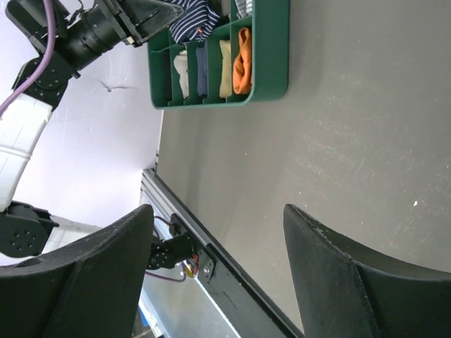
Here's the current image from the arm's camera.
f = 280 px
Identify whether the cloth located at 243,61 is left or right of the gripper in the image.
right
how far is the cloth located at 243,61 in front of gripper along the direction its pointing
approx. 29.7 centimetres
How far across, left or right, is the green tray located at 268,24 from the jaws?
6.2 centimetres right
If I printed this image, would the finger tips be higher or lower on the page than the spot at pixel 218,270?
higher
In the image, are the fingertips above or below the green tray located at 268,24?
below
